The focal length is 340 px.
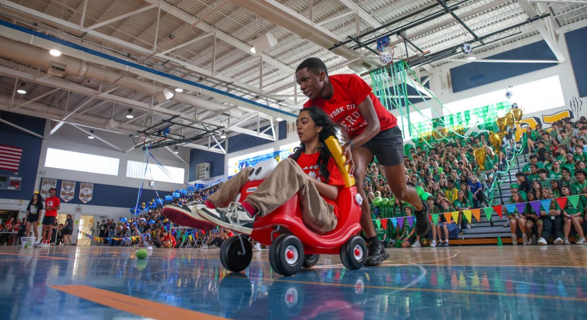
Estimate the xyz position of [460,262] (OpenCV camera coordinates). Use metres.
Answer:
(0.95, 0.59, 1.92)

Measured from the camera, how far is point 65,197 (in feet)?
54.2

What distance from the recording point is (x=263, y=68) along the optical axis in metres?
12.1

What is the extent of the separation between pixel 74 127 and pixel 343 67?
1411 cm

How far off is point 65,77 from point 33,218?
26.3ft

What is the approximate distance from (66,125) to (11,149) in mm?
2549

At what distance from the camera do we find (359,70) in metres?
8.12

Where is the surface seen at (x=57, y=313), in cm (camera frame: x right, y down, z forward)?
(-45, 30, 65)

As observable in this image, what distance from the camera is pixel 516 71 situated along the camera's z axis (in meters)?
10.7

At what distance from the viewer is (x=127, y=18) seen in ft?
30.4

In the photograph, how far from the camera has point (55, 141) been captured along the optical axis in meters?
16.6

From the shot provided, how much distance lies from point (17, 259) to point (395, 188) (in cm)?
289

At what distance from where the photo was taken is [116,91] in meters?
14.1

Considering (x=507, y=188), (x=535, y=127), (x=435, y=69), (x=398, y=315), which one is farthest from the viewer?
(x=435, y=69)

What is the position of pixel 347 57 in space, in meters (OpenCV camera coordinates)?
(1.29, -2.44, 8.02)

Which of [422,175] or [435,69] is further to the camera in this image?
[435,69]

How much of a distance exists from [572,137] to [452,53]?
2.99m

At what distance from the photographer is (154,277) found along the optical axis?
1.39 meters

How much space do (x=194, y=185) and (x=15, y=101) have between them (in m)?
9.32

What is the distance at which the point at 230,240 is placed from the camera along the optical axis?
165 cm

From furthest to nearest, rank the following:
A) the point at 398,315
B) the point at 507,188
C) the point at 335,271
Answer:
the point at 507,188 → the point at 335,271 → the point at 398,315

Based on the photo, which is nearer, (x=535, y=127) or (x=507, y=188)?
(x=507, y=188)

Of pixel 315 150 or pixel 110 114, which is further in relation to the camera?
pixel 110 114
